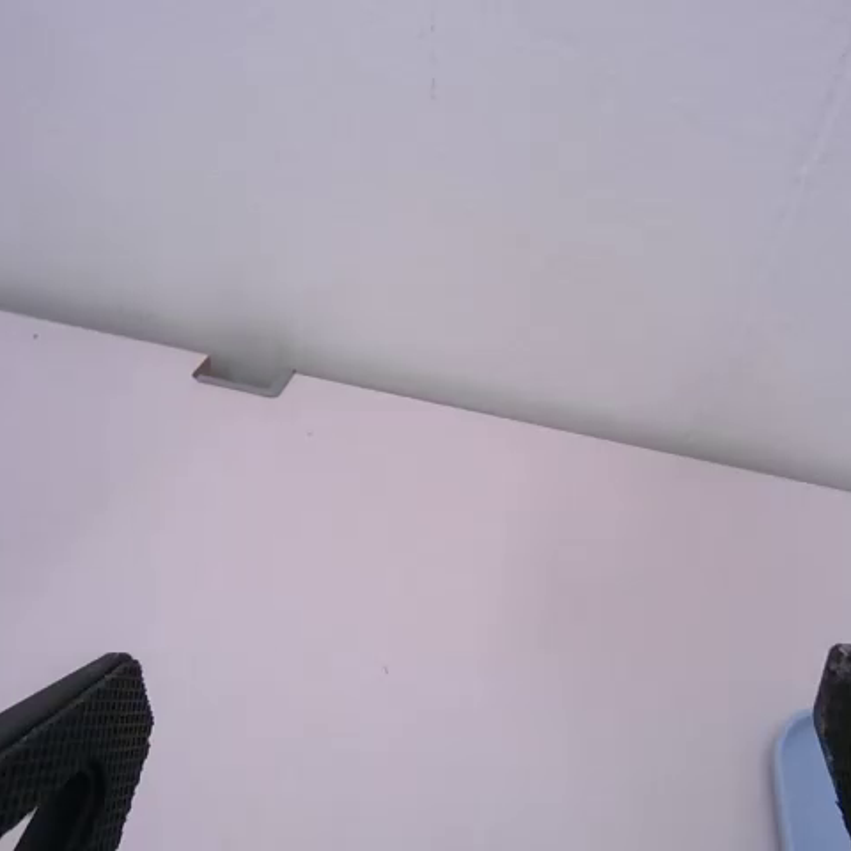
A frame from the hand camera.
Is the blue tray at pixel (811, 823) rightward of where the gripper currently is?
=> yes
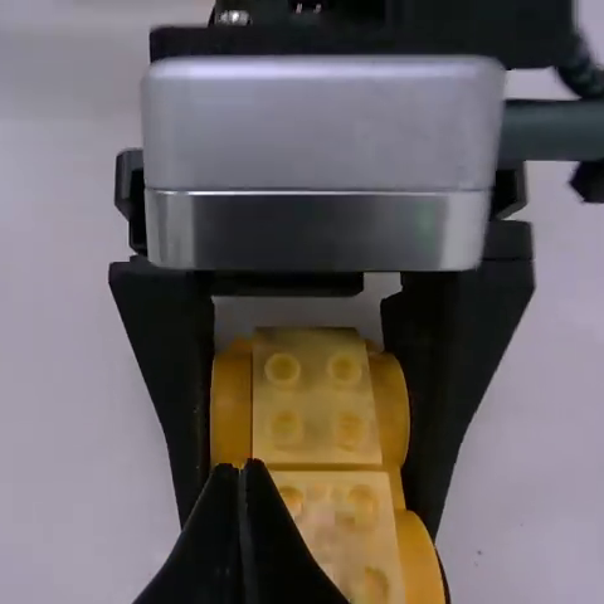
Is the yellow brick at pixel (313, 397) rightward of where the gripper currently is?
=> yes
